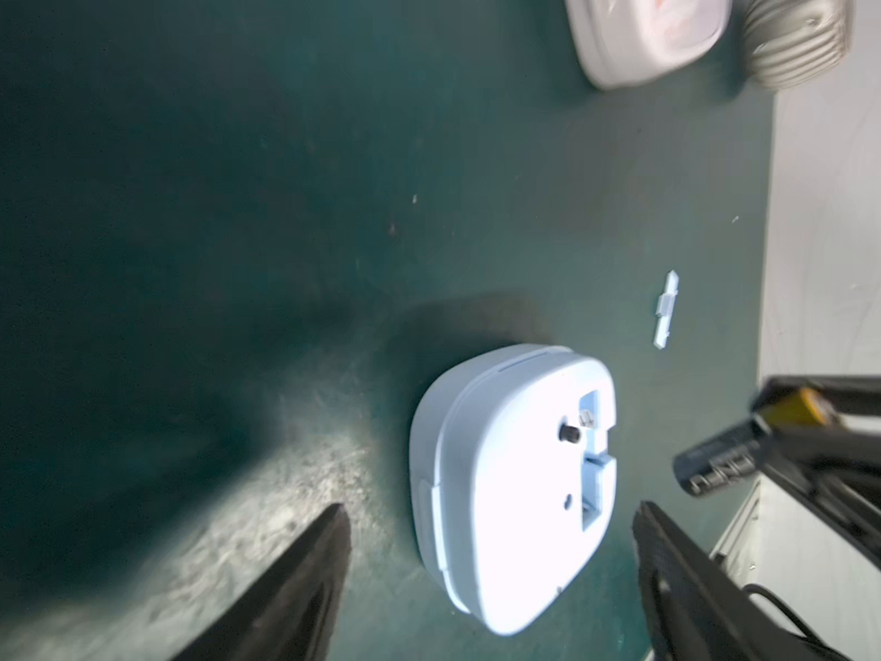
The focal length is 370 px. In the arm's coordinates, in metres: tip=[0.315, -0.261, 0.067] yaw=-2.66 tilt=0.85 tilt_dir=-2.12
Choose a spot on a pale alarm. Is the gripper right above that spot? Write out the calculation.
Pale alarm: pixel (505, 492)
Spot straight below the gripper: (389, 462)
Gap right in the image ≈ 0.022 m
Gap up in the image ≈ -0.006 m
Image right, in the arm's axes = (cos(yaw), sin(yaw)) = (cos(-2.66), sin(-2.66)) = (-0.886, -0.463)
Image up, in the arm's axes = (-sin(yaw), cos(yaw)) = (0.463, -0.886)
Move = gap right × image right + gap up × image up = 0.022 × (-0.886, -0.463) + (-0.006) × (0.463, -0.886) = (-0.022, -0.005) m
New position = tip + move = (0.315, -0.261) + (-0.022, -0.005) = (0.293, -0.266) m
Length of the move = √((-0.022)² + (-0.005)²) = 0.023 m
Lined up (within 0.02 m)? 0.023 ≥ 0.02, so no
